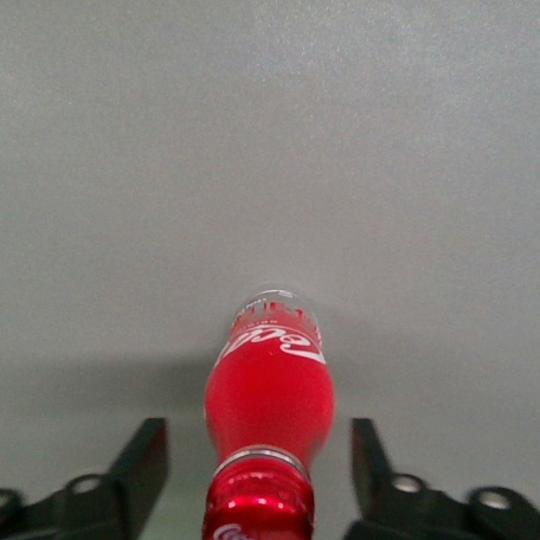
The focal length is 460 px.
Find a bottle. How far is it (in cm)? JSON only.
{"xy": [269, 393], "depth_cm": 14.1}
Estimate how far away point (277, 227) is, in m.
0.277
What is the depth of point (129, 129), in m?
0.265
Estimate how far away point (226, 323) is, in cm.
28.6
